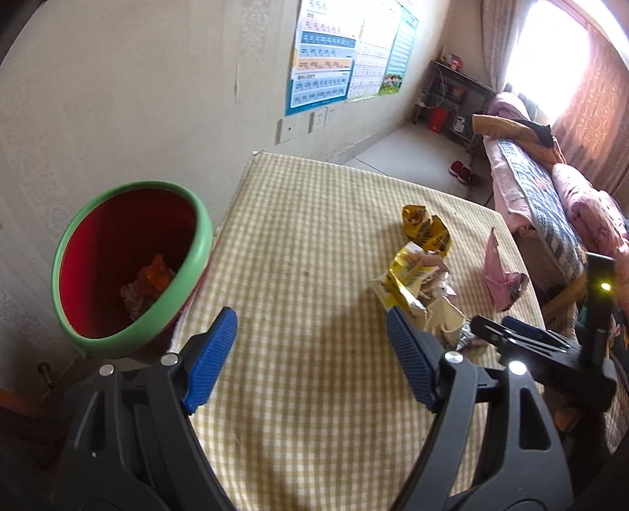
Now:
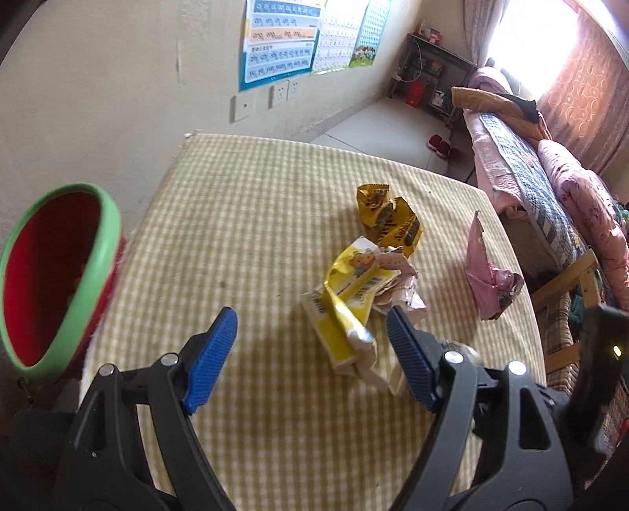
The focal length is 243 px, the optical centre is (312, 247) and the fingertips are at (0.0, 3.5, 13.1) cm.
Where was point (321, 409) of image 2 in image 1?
[384, 370]
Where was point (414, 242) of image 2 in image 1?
[446, 249]
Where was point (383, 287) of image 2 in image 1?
[427, 278]
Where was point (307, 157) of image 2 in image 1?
[359, 181]
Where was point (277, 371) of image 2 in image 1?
[350, 339]
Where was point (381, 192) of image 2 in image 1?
[420, 211]
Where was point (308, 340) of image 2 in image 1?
[373, 316]
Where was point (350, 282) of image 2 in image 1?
[403, 274]
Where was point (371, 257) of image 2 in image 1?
[418, 256]
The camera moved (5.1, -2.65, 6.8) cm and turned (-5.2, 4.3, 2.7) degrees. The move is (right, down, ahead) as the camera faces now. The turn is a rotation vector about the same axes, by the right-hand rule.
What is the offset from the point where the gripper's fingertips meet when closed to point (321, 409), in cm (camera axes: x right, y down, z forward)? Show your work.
Same point in image 1: (384, 370)
Lens distortion: too large to triangulate
Estimated depth ≈ 15.5 cm
Right of the camera ≈ 0.7 cm
Down from the camera ≈ 12.4 cm
Offset = (right, down, depth) - fingertips = (0.7, 12.4, 15.5) - (0.0, 3.5, 13.1) = (0.7, 8.9, 2.4) cm
Would the fingertips close on that exact spot? no
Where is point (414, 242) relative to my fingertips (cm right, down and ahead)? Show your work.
Same point in image 1: (446, 249)
Lens distortion: too large to triangulate
Estimated depth ≈ 21.8 cm
Right of the camera ≈ 9.7 cm
Down from the camera ≈ -0.4 cm
Offset = (right, down, depth) - fingertips = (9.7, -0.4, 21.8) - (0.0, 3.5, 13.1) = (9.7, -3.9, 8.7) cm
Would the fingertips close on that exact spot? no
